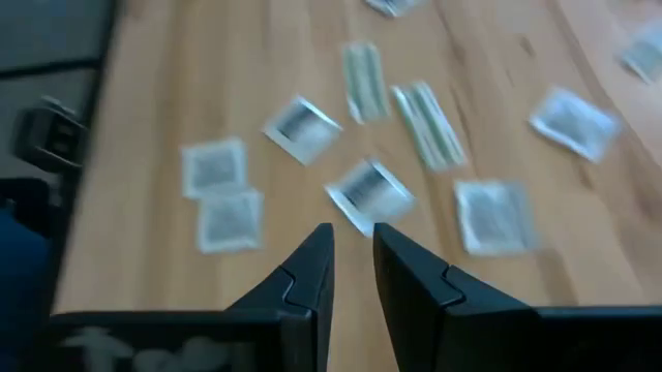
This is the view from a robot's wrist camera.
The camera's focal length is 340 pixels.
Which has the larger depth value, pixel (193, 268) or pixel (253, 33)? pixel (253, 33)
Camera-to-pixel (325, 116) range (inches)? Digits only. 12.6
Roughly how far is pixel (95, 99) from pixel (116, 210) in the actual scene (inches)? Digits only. 5.5
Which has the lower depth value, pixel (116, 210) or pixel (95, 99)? pixel (116, 210)
